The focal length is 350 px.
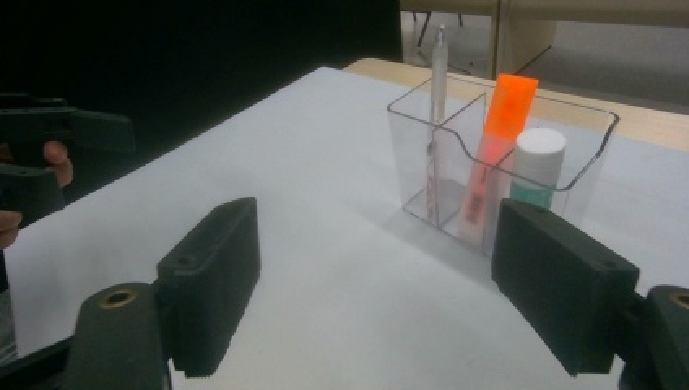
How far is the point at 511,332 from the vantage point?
0.722ft

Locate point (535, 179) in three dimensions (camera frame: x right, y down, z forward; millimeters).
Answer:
(109, -9, 200)

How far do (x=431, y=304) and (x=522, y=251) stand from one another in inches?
6.74

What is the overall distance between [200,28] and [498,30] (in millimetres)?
1317

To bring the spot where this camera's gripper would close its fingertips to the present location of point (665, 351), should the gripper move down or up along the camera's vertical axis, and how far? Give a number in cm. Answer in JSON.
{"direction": "down", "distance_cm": 1.7}

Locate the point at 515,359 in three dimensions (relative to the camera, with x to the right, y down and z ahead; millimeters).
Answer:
(102, 98, 207)

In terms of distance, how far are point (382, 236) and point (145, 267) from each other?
8.73 inches

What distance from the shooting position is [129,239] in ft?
1.184

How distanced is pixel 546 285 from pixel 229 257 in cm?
7.0

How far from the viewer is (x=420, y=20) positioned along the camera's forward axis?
8.288 ft

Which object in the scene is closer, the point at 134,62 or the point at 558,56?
the point at 134,62

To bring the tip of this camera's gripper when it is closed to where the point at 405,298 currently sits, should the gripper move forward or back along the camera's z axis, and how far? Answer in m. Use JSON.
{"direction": "forward", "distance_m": 0.140}

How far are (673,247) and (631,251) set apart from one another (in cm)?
2.6

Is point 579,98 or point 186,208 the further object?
point 579,98

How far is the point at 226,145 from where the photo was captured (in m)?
0.469

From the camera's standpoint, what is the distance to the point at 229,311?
0.249 feet

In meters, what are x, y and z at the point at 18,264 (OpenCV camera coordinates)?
(-0.338, 0.072, 0.365)

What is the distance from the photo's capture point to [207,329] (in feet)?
0.218

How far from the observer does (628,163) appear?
30.6 cm

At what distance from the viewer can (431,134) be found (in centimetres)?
23.1

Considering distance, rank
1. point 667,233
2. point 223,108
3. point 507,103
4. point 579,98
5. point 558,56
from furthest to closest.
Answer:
point 558,56 > point 223,108 > point 579,98 > point 667,233 > point 507,103

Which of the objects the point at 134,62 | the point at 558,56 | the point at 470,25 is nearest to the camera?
the point at 134,62

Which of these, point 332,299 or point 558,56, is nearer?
point 332,299

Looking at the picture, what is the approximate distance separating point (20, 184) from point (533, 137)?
272 millimetres

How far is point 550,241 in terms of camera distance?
0.251 feet

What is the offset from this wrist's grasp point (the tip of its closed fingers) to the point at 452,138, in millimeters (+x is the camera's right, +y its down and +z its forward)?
(59, -41, 107)

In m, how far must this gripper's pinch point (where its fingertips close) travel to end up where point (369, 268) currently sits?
0.173
